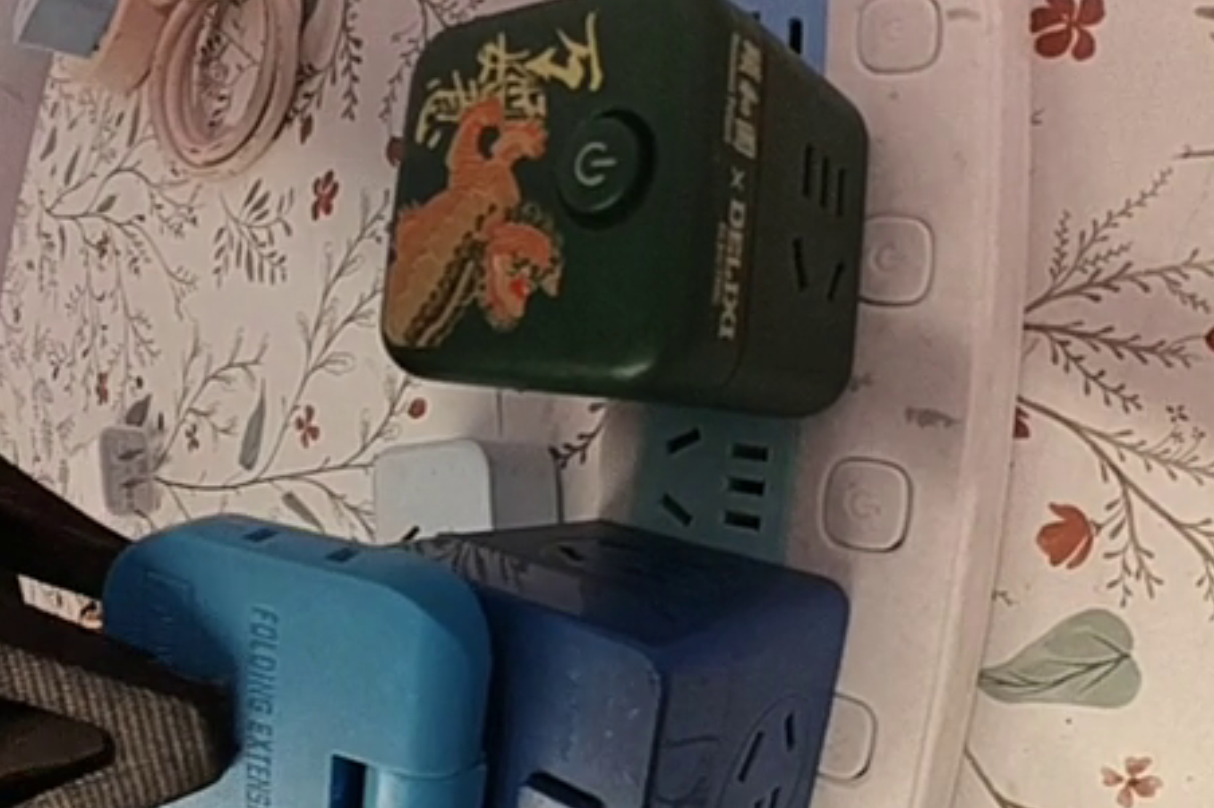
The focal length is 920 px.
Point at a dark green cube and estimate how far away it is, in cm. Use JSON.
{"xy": [629, 218], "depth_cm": 10.9}
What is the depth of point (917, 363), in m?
0.14
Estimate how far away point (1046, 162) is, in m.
0.16
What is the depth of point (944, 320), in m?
0.14
